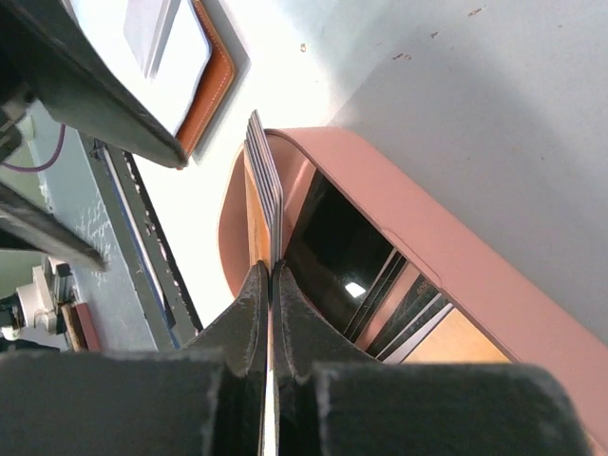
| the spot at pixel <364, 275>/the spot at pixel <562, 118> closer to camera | The spot at pixel <562, 118>. |
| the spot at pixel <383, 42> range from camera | 16.6 centimeters. |
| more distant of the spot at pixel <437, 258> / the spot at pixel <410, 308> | The spot at pixel <410, 308>. |
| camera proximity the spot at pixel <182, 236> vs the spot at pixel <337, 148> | The spot at pixel <337, 148>. |
